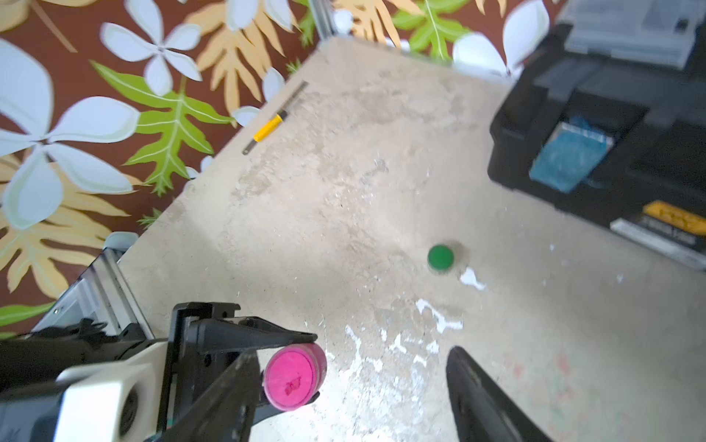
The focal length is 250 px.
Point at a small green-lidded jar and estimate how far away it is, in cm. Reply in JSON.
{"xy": [439, 258], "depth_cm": 32.1}
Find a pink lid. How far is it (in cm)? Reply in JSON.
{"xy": [290, 373], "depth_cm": 15.3}
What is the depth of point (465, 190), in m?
0.387
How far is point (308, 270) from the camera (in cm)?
40.1
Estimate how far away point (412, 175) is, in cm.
42.3
